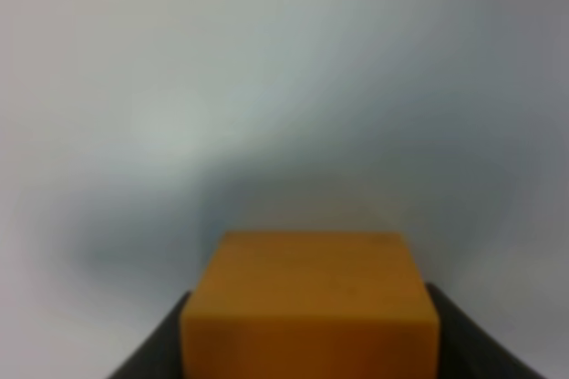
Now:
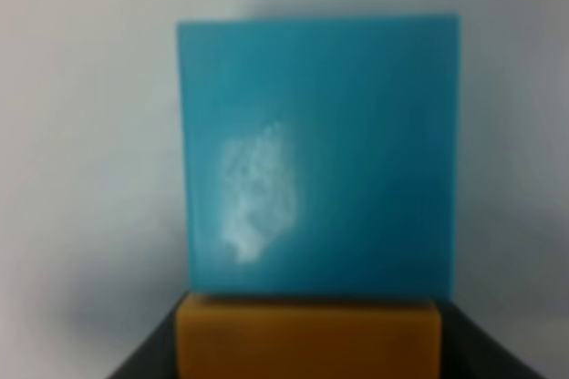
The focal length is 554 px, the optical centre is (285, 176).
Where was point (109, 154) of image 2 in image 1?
out of view
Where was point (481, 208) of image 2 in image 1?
out of view
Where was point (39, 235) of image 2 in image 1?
out of view
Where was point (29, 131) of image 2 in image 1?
out of view
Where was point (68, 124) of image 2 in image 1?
out of view
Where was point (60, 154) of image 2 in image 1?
out of view
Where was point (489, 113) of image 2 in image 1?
out of view
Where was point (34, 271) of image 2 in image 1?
out of view
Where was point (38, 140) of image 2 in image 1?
out of view
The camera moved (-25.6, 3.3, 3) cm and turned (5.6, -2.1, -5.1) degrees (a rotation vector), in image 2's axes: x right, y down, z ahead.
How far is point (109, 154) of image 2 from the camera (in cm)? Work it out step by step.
In image 1: out of view, so can't triangulate
Depth ~ 12.9 cm
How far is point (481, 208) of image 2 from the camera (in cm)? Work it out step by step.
In image 1: out of view, so can't triangulate
Depth ~ 12.6 cm
